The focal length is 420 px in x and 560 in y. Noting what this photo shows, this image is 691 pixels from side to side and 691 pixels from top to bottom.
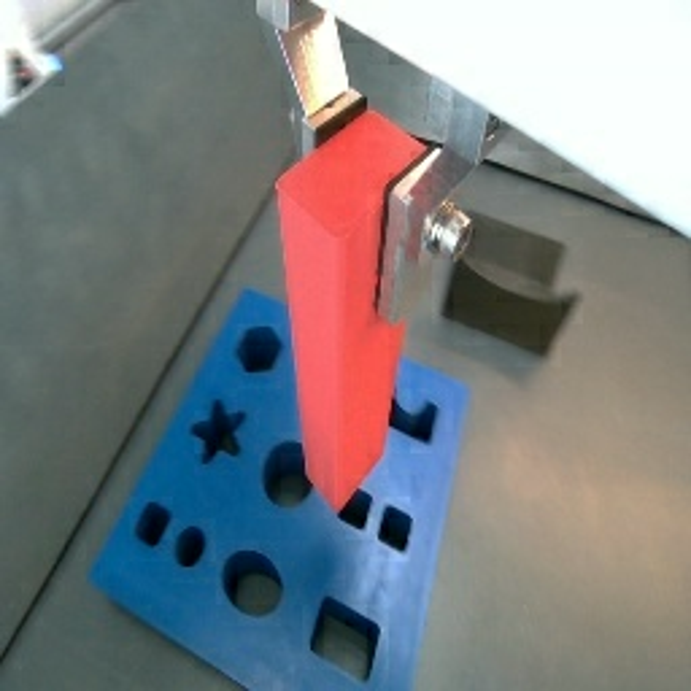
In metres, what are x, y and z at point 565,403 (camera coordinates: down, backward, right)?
(0.042, -0.429, 0.233)

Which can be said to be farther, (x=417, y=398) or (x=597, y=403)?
(x=597, y=403)

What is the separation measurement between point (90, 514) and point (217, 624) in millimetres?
159

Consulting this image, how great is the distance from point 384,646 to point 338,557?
0.054 meters

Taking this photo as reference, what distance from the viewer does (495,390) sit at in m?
0.434

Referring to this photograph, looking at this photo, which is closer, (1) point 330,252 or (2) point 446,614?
(1) point 330,252

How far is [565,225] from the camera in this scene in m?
0.551

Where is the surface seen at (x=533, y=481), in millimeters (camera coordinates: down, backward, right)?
(93, -390, 181)

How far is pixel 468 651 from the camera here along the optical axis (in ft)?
1.069

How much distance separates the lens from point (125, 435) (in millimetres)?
391

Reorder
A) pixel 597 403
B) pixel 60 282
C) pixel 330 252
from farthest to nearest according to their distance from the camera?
1. pixel 597 403
2. pixel 60 282
3. pixel 330 252

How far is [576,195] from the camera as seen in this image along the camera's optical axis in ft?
1.902

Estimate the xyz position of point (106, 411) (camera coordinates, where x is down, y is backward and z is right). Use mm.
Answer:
(43, -380, -209)

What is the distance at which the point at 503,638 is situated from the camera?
33.1 cm

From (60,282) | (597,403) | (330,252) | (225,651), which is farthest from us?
(597,403)

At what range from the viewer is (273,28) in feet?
0.367

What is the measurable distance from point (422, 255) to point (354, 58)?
636mm

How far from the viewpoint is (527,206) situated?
56.6cm

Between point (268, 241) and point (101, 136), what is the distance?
194 mm

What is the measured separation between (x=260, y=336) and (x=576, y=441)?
316mm

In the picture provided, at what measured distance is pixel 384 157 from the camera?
0.409 ft

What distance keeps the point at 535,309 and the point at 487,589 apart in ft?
0.679
